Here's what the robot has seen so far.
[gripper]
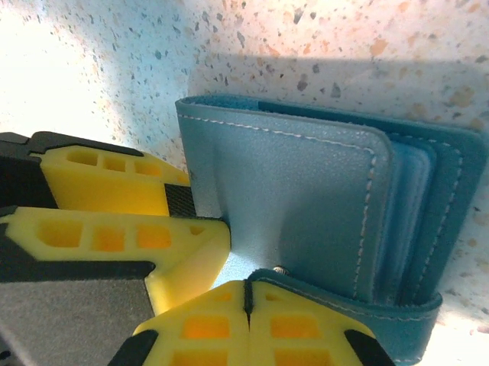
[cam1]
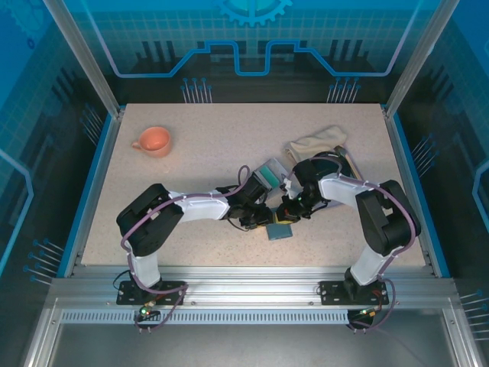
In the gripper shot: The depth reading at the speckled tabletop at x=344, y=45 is 7.0 cm.
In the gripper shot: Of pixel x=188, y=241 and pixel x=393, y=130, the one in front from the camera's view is pixel x=393, y=130.
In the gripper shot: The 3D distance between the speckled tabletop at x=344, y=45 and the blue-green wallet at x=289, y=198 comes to 3.9 cm.
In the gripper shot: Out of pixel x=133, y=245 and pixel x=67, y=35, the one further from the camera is pixel x=67, y=35.
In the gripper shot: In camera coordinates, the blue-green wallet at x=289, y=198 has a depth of 7.8 cm.
